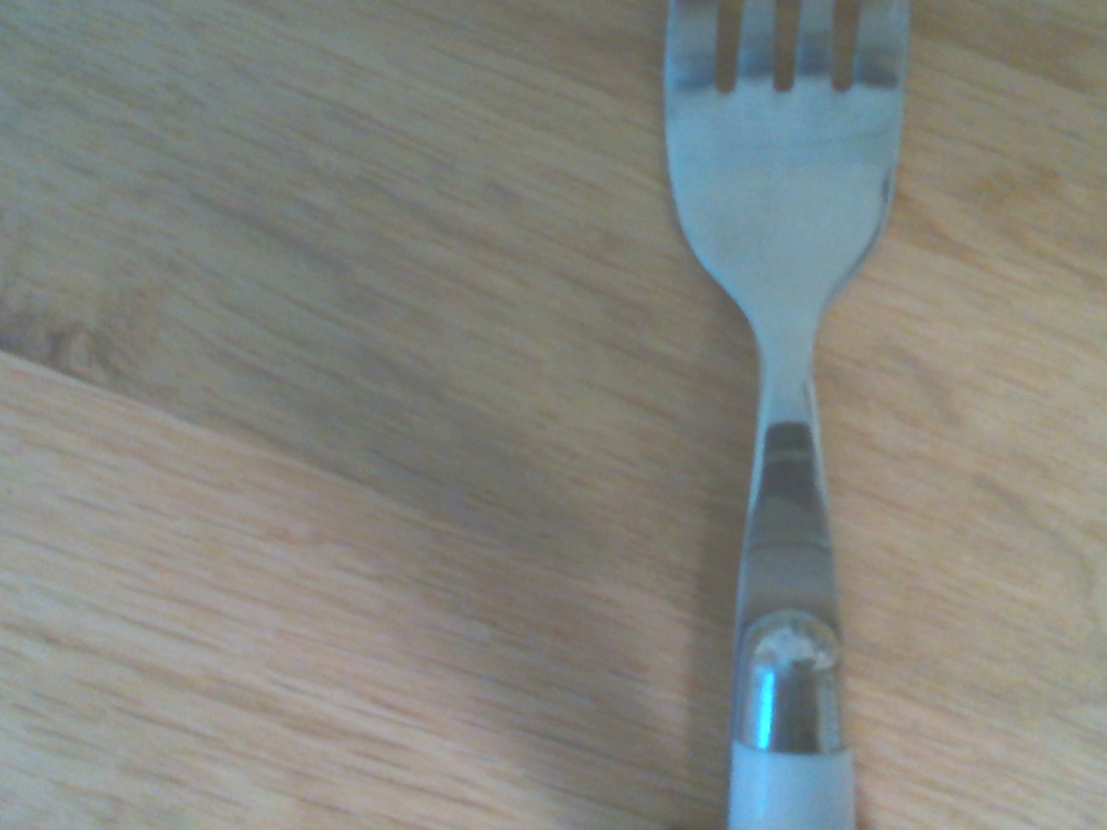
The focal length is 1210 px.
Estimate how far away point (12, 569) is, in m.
0.149
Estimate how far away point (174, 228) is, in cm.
14.8
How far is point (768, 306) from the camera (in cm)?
14.2
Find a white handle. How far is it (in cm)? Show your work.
Position in the image: (788, 789)
Edges: (731, 785), (854, 785)
Size in pixels = 854 - 731 = 123 px
Real size ≈ 1.4 cm
Depth = focal length · real size / size in pixels = 1210 · 1.4 / 123 = 13.8 cm
